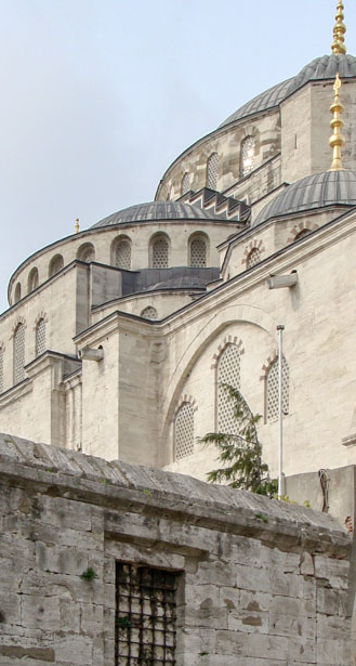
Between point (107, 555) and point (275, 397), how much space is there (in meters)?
24.9

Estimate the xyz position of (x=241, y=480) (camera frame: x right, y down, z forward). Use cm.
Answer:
(114, 262, 2424)

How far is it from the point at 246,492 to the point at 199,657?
1.55 m

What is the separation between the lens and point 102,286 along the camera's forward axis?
4609 centimetres

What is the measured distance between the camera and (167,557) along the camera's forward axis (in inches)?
417

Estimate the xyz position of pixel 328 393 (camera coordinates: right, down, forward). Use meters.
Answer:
(3.60, 1.45, 32.53)

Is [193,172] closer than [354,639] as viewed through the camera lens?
No

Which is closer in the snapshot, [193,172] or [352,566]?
[352,566]

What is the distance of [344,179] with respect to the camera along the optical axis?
39.7m

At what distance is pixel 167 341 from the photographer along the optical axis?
40.7m

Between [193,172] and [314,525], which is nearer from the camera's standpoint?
[314,525]

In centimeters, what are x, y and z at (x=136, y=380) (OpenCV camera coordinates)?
(-122, 141, 4038)

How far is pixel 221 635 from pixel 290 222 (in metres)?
28.5

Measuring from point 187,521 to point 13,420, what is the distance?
3639cm

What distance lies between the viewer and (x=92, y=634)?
9925 mm

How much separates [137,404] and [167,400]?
0.88 meters

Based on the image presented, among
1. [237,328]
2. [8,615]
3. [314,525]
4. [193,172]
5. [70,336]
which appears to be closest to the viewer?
[8,615]

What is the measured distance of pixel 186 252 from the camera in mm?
47169

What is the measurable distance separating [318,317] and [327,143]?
1317 cm

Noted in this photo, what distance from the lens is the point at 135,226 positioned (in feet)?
156

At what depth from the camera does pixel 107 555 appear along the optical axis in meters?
10.2

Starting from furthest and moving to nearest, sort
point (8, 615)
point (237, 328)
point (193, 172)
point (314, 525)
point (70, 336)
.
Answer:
1. point (193, 172)
2. point (70, 336)
3. point (237, 328)
4. point (314, 525)
5. point (8, 615)

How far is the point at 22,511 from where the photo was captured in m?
9.65
